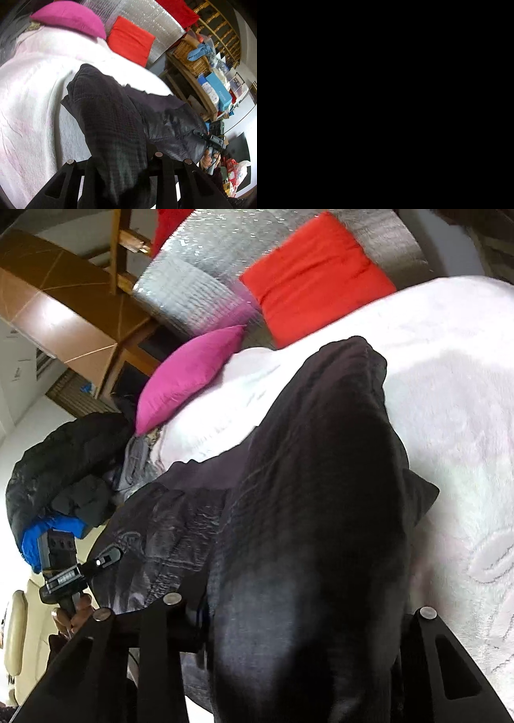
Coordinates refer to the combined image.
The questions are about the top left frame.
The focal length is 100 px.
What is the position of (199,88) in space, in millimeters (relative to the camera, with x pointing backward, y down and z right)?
(-613, -169, 567)

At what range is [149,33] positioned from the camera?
0.71m

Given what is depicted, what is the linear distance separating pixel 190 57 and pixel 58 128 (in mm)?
885

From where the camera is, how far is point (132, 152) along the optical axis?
81 millimetres

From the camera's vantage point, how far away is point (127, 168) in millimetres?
71

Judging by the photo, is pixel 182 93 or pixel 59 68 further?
pixel 182 93

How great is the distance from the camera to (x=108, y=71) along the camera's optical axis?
399mm

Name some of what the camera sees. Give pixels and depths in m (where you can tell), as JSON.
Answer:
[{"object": "silver panel", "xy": [144, 20]}, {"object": "red cushion", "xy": [130, 40], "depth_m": 0.642}, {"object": "white bedspread", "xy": [32, 90]}, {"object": "wooden shelf", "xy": [195, 85], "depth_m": 0.655}, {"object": "pink cushion", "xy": [70, 17]}, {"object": "large dark garment", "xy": [115, 112]}]

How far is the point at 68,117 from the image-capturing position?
18.9 centimetres

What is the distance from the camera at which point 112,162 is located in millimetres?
70

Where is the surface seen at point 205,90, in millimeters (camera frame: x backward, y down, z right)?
(-599, -160, 624)

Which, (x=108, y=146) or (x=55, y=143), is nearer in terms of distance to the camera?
(x=108, y=146)

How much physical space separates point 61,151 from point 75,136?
44 millimetres

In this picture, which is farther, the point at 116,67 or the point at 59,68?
the point at 116,67

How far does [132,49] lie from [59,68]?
0.61 meters

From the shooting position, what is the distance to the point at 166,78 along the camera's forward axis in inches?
46.24

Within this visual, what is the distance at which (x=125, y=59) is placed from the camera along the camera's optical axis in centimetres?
59.3

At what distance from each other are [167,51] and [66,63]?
103.8 centimetres
